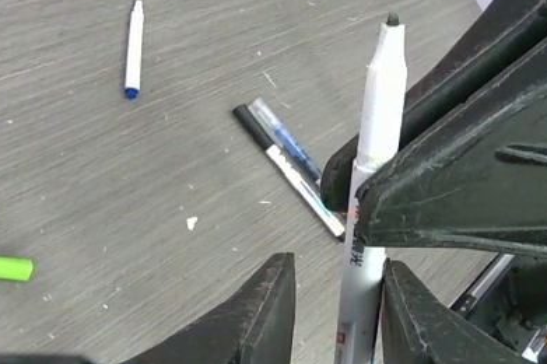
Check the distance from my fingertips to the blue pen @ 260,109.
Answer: 324 mm
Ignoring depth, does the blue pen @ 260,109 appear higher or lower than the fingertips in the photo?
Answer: higher
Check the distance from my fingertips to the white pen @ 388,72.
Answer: 61 mm
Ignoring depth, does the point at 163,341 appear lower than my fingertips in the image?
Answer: yes
